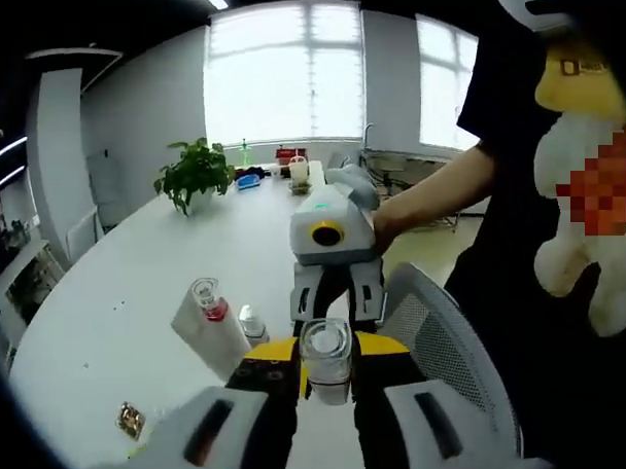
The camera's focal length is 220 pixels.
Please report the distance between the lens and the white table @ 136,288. 46.3 centimetres
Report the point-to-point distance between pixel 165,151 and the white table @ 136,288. 239.0 centimetres
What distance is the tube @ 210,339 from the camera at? 23.5 centimetres
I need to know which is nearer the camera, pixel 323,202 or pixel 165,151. pixel 323,202
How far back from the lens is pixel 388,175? 213.1 centimetres
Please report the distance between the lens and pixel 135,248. 65.7 centimetres
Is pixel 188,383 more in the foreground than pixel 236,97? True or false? true
